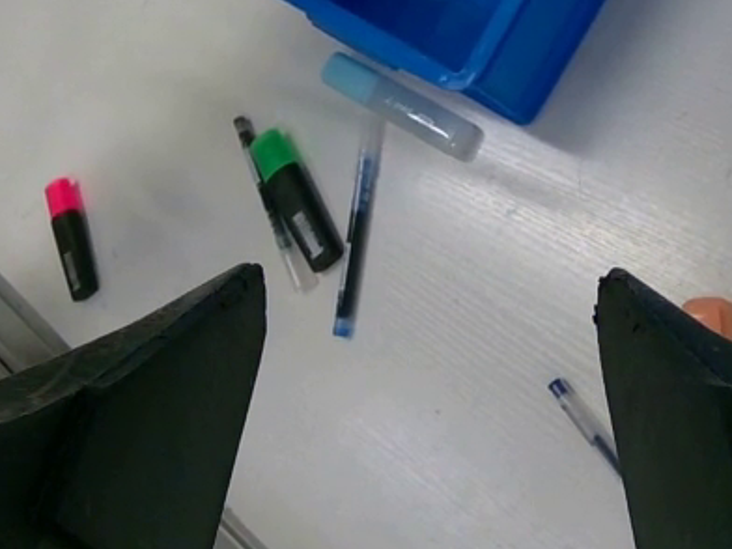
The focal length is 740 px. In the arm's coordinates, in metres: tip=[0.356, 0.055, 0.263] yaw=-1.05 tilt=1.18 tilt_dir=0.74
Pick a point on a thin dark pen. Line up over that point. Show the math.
Thin dark pen: pixel (262, 206)
Going straight down, the gripper lands at: (679, 339)
Error right in the picture ≈ -0.273 m
Error up in the picture ≈ 0.093 m
Picture right, in the arm's axes = (cos(yaw), sin(yaw)) = (cos(-1.05), sin(-1.05)) = (0.498, -0.867)
Picture up, in the arm's axes = (-sin(yaw), cos(yaw)) = (0.867, 0.498)
Move = error right × picture right + error up × picture up = -0.273 × (0.498, -0.867) + 0.093 × (0.867, 0.498) = (-0.055, 0.283) m
New position = tip + move = (0.356, 0.055) + (-0.055, 0.283) = (0.301, 0.338) m
Distance to move = √((-0.055)² + 0.283²) = 0.288 m
Already lined up (within 0.02 m)? 0.288 ≥ 0.02, so no
